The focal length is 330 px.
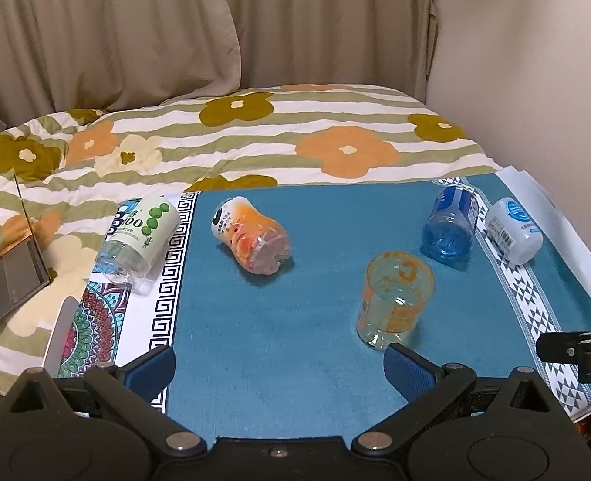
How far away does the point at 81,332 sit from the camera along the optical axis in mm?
293

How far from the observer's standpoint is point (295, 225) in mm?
420

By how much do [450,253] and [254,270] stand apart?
0.231 m

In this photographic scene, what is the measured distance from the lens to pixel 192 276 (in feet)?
1.184

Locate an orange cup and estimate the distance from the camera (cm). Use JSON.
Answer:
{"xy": [253, 241], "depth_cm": 32.4}

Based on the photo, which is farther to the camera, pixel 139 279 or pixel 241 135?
pixel 241 135

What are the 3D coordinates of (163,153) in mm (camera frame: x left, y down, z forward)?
(408, -280, 941)

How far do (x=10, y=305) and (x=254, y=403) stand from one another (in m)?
0.662

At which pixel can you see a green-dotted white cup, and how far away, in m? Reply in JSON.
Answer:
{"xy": [140, 241], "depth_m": 0.329}

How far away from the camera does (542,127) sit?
30.24 inches

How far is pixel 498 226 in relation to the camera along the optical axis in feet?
1.226

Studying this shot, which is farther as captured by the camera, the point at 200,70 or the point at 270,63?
the point at 270,63

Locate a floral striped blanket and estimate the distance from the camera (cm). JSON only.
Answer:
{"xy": [242, 136], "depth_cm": 95.8}

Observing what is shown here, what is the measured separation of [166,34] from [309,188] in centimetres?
113.2

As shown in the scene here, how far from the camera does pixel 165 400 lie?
25.7cm

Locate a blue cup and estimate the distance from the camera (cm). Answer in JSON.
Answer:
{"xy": [451, 228], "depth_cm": 34.2}

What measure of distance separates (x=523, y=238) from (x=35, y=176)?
4.330 ft

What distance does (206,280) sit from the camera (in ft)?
1.171

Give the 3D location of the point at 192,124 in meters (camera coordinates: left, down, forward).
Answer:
(0.349, -0.405, 1.035)

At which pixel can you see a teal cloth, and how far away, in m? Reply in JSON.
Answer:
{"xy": [277, 319], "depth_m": 0.321}

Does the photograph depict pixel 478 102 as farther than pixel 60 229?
Yes

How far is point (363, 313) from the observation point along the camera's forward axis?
0.922 ft
